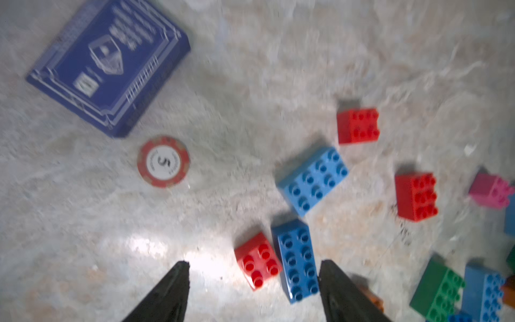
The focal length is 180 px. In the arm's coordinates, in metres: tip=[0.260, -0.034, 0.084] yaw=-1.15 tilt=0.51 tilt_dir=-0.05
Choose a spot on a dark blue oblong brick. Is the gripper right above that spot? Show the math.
Dark blue oblong brick: pixel (298, 259)
Where the gripper would land: (234, 219)
Error right in the picture: about 0.057 m
Error up in the picture: about -0.036 m
Picture right, in the arm's axes = (cos(yaw), sin(yaw)) = (cos(-1.15), sin(-1.15)) = (0.408, -0.913)
Picture up, in the arm's axes = (-sin(yaw), cos(yaw)) = (0.913, 0.408)
Move = error right * picture right + error up * picture up = 0.057 * (0.408, -0.913) + (-0.036) * (0.913, 0.408) = (-0.010, -0.067) m
Target = tip + move = (0.260, -0.034) + (-0.010, -0.067) = (0.250, -0.101) m
Length of the move = sqrt((-0.010)^2 + (-0.067)^2) = 0.068 m
Lined up (within 0.02 m)? 0.068 >= 0.02, so no
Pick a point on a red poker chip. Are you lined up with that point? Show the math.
Red poker chip: pixel (163, 161)
Where the gripper would land: (234, 219)
Error right in the picture: about -0.060 m
Error up in the picture: about 0.052 m
Picture right, in the arm's axes = (cos(yaw), sin(yaw)) = (cos(-1.15), sin(-1.15)) = (0.408, -0.913)
Picture up, in the arm's axes = (-sin(yaw), cos(yaw)) = (0.913, 0.408)
Move = error right * picture right + error up * picture up = -0.060 * (0.408, -0.913) + 0.052 * (0.913, 0.408) = (0.023, 0.076) m
Target = tip + move = (0.260, -0.034) + (0.023, 0.076) = (0.283, 0.042) m
Length of the move = sqrt(0.023^2 + 0.076^2) = 0.079 m
Lined up (within 0.02 m)? 0.079 >= 0.02, so no
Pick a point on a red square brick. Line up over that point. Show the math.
Red square brick: pixel (258, 260)
Where the gripper would land: (234, 219)
Error right in the picture: about 0.017 m
Error up in the picture: about -0.030 m
Picture right, in the arm's axes = (cos(yaw), sin(yaw)) = (cos(-1.15), sin(-1.15)) = (0.408, -0.913)
Picture up, in the arm's axes = (-sin(yaw), cos(yaw)) = (0.913, 0.408)
Move = error right * picture right + error up * picture up = 0.017 * (0.408, -0.913) + (-0.030) * (0.913, 0.408) = (-0.020, -0.028) m
Target = tip + move = (0.260, -0.034) + (-0.020, -0.028) = (0.240, -0.062) m
Length of the move = sqrt((-0.020)^2 + (-0.028)^2) = 0.034 m
Lined up before the move (within 0.02 m)? 0.034 >= 0.02, so no
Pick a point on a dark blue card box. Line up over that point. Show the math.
Dark blue card box: pixel (108, 64)
Where the gripper would land: (234, 219)
Error right in the picture: about -0.090 m
Error up in the picture: about 0.116 m
Picture right, in the arm's axes = (cos(yaw), sin(yaw)) = (cos(-1.15), sin(-1.15)) = (0.408, -0.913)
Picture up, in the arm's axes = (-sin(yaw), cos(yaw)) = (0.913, 0.408)
Move = error right * picture right + error up * picture up = -0.090 * (0.408, -0.913) + 0.116 * (0.913, 0.408) = (0.069, 0.129) m
Target = tip + move = (0.260, -0.034) + (0.069, 0.129) = (0.329, 0.095) m
Length of the move = sqrt(0.069^2 + 0.129^2) = 0.146 m
Lined up before the move (within 0.02 m)? 0.146 >= 0.02, so no
